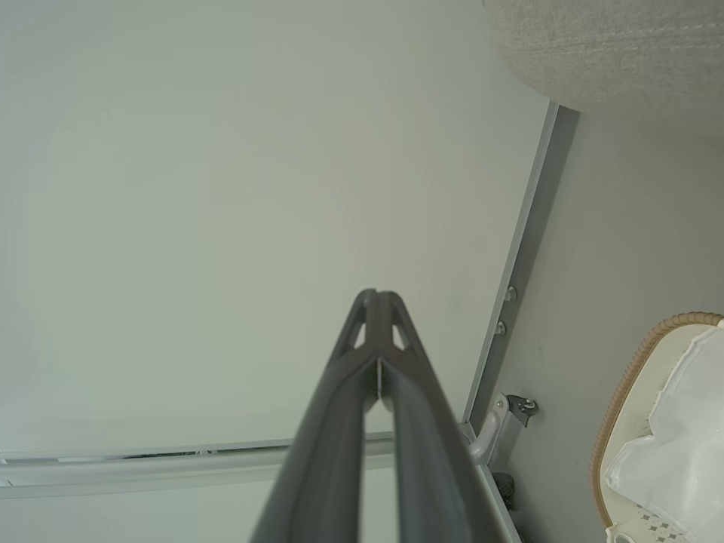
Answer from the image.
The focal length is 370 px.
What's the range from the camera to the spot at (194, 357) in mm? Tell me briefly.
From the viewpoint of this photo, the spot at (194, 357) is 815 millimetres away.

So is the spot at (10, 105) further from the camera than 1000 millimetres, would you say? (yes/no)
no

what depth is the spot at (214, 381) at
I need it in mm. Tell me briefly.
The spot at (214, 381) lies at roughly 854 millimetres from the camera.

